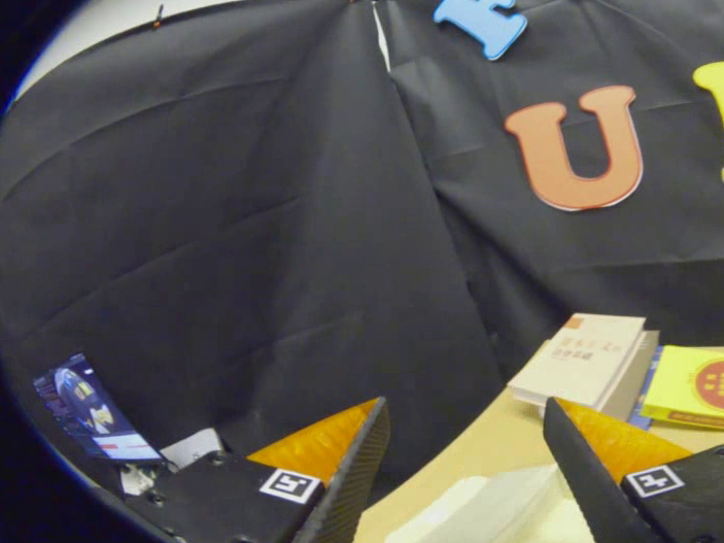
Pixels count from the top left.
Q1. Is the surface at [433, 329] in excess of 500 mm from the lens?
A. Yes
B. No
A1. A. Yes

Q2. Is the table at [516, 440] in excess of 740 mm from the lens?
A. No
B. Yes
A2. A. No

Q3. Is the surface at [235, 266] in excess of 1000 mm from the lens?
A. Yes
B. No
A3. B. No

Q4. Is the surface at [312, 179] in excess of 2000 mm from the lens?
A. No
B. Yes
A4. A. No

Q5. Is the surface at [564, 317] in excess of 1000 mm from the lens?
A. Yes
B. No
A5. B. No

Q6. Is the surface at [514, 229] in excess of 490 mm from the lens?
A. Yes
B. No
A6. A. Yes

Q7. Camera-to-surface at [612, 107] range?
A. 233 mm
B. 475 mm
C. 972 mm
A7. B. 475 mm

